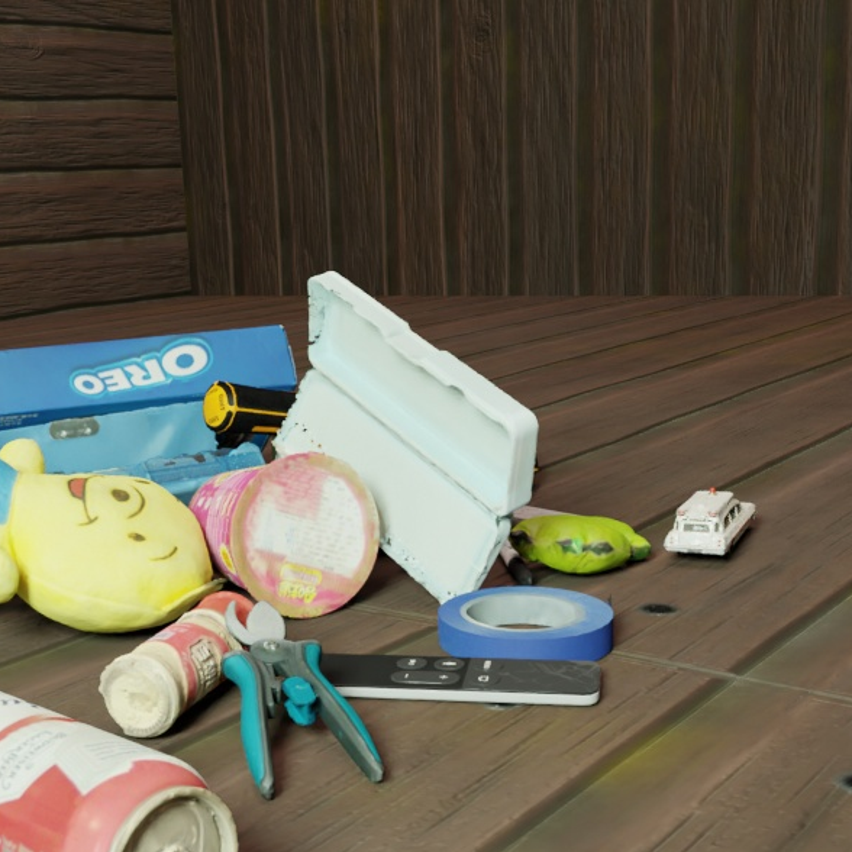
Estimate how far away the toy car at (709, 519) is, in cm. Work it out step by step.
Opposite edges: (664, 548), (755, 505)
True size ≈ 6.6 cm
Size in the image = √((755 - 664)² + (548 - 505)²) = 101 px
Focal length ≈ 1330 px
Depth = focal length · true size / size in the image = 1330 · 6.6 / 101 = 86.9 cm
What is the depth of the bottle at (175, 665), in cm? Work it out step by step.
Opposite edges: (105, 705), (253, 603)
True size ≈ 8.9 cm
Size in the image = √((253 - 105)² + (705 - 603)²) = 180 px
Depth = focal length · true size / size in the image = 1330 · 8.9 / 180 = 65.8 cm
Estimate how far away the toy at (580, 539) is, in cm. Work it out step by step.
Opposite edges: (510, 538), (651, 551)
True size ≈ 9.0 cm
Size in the image = √((651 - 510)² + (551 - 538)²) = 142 px
Depth = focal length · true size / size in the image = 1330 · 9.0 / 142 = 84.3 cm
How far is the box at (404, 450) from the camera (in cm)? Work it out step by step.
Opposite edges: (308, 331), (532, 492)
True size ≈ 16.6 cm
Size in the image = √((532 - 308)² + (492 - 331)²) = 276 px
Depth = focal length · true size / size in the image = 1330 · 16.6 / 276 = 80.0 cm
